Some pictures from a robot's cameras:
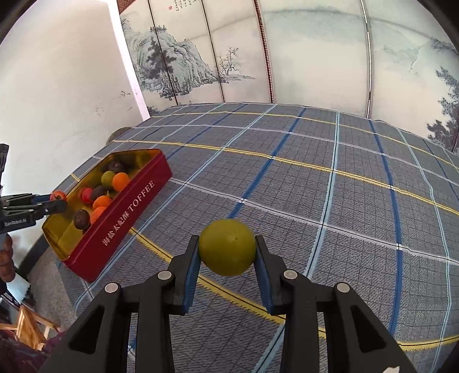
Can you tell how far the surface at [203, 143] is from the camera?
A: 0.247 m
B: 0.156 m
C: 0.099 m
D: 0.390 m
D: 0.390 m

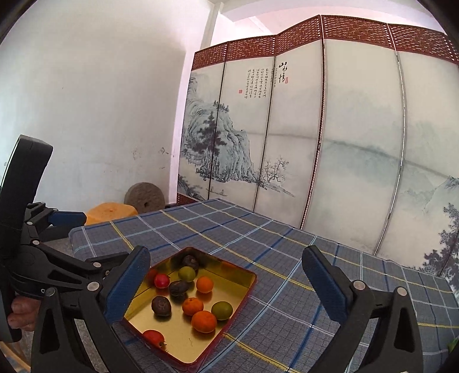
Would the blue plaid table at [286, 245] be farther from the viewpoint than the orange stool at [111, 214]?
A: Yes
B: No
B: No

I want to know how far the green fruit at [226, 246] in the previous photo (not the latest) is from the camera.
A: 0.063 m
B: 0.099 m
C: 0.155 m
B: 0.099 m

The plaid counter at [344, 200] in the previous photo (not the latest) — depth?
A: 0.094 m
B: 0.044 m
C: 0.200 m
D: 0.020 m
C: 0.200 m

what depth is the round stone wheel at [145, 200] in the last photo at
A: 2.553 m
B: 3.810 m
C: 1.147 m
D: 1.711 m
D: 1.711 m

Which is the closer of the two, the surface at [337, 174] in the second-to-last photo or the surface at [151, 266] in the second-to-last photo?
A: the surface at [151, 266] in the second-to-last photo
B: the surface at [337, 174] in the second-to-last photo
A: the surface at [151, 266] in the second-to-last photo

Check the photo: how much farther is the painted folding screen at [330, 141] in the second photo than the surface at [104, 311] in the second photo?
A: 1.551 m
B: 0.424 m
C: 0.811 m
C: 0.811 m

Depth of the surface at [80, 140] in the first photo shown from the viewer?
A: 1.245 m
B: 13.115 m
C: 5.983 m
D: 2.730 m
A: 1.245 m

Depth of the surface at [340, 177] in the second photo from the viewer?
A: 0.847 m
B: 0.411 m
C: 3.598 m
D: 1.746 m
A: 0.847 m

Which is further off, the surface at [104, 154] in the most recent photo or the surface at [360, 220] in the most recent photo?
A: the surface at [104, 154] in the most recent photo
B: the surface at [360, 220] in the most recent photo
A: the surface at [104, 154] in the most recent photo

